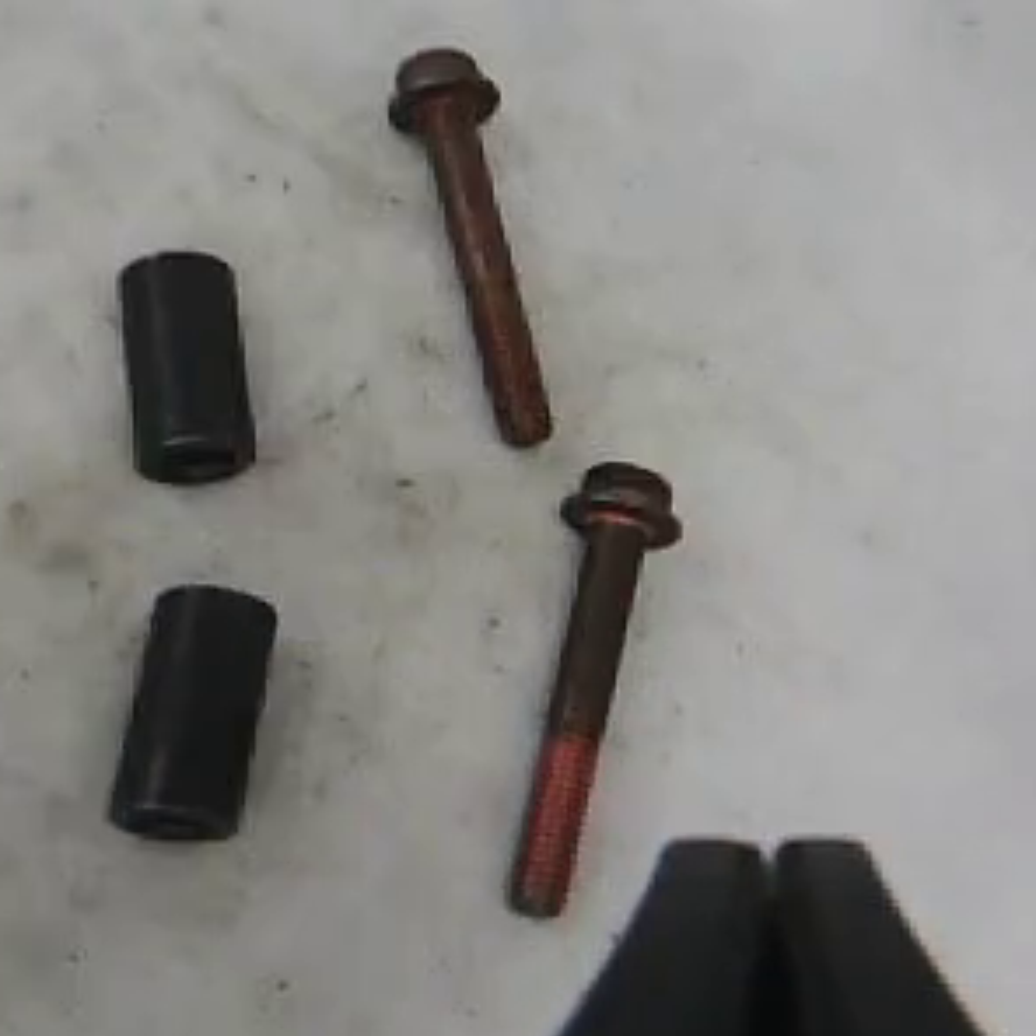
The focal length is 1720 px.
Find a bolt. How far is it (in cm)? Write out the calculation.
Location: (446, 96)
Edge pixels: (425, 50), (548, 400)
Apparent size = sqrt((548 - 425)**2 + (400 - 50)**2) = 371 px
True size ~ 6.7 cm
Depth = focal length * true size / apparent size = 1720 * 6.7 / 371 = 31.1 cm
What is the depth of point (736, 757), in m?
0.28
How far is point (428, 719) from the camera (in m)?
0.27
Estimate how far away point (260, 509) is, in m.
0.27
